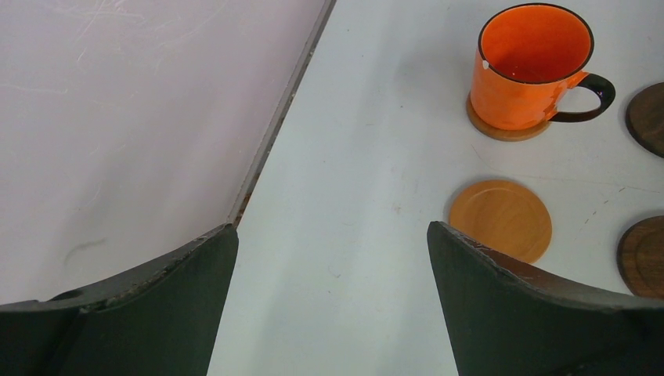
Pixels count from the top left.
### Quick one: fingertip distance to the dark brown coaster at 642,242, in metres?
0.301

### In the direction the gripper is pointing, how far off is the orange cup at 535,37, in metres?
0.230

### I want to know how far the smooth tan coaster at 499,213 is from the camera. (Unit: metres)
0.322

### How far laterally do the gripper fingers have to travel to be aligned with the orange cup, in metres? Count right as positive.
0.192

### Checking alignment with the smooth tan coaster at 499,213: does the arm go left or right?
right

